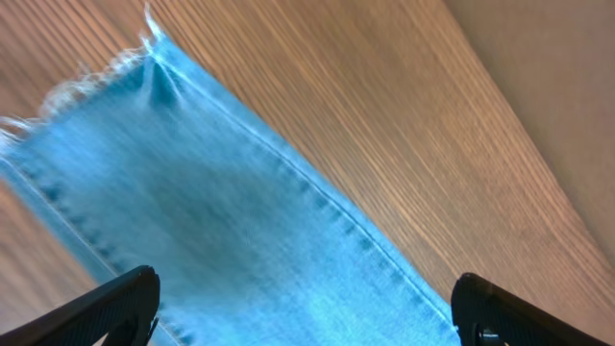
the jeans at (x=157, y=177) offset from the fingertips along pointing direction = 11.4 centimeters.
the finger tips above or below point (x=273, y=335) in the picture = Above.
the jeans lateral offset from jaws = Left: 10.0 centimeters.
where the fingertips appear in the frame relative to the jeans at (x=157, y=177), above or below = Below.
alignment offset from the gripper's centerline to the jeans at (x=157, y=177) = Left: 10.0 centimeters; down: 2.1 centimeters.
